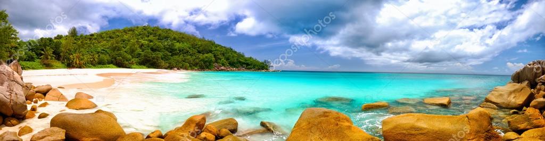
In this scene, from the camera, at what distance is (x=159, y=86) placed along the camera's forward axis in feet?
58.4

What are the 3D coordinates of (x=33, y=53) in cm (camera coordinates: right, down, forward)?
(-3789, -275, 3638)

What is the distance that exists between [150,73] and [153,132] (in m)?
34.3

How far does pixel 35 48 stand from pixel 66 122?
4866 centimetres

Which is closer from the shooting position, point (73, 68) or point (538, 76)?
point (538, 76)

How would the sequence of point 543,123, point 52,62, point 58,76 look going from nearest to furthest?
1. point 543,123
2. point 58,76
3. point 52,62

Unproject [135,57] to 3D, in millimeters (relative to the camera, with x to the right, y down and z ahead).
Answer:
(-39241, -3595, 65875)

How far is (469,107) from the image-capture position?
11.9m

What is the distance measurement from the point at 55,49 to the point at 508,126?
58535 millimetres

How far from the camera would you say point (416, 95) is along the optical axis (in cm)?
1858

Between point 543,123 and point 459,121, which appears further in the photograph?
point 543,123

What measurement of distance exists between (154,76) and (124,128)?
2561cm

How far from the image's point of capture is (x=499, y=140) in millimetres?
5449

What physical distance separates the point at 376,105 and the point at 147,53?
67.2 m

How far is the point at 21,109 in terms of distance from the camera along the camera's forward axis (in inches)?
237

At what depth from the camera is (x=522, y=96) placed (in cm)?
1028

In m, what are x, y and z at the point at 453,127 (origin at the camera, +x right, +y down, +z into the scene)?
(4.10, 1.28, 5.19)

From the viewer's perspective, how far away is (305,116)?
589 centimetres

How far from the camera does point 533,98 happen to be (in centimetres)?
1019

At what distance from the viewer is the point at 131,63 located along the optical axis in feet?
188

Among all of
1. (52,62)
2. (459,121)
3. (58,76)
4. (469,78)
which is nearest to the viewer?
(459,121)

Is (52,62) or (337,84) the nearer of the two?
(337,84)

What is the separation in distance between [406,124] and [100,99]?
39.2ft
